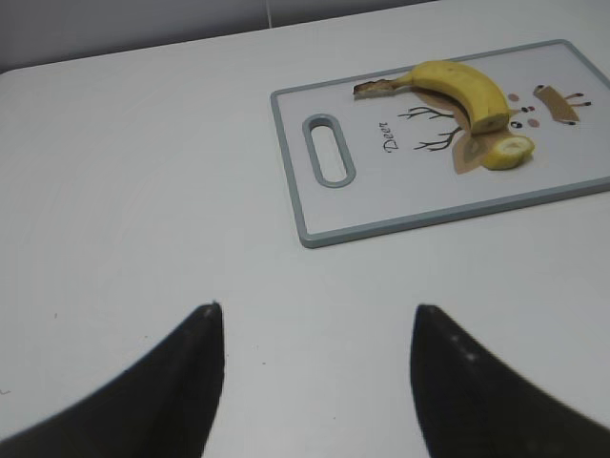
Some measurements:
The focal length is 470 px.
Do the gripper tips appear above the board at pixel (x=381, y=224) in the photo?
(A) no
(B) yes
A
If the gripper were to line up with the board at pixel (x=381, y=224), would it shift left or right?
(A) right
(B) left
A
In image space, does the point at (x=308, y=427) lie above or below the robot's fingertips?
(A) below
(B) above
A
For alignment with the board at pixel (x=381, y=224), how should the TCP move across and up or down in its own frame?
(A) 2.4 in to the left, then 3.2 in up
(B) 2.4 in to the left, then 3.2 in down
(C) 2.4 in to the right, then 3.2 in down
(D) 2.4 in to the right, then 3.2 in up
C
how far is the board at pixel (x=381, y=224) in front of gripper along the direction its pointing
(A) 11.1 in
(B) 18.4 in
A
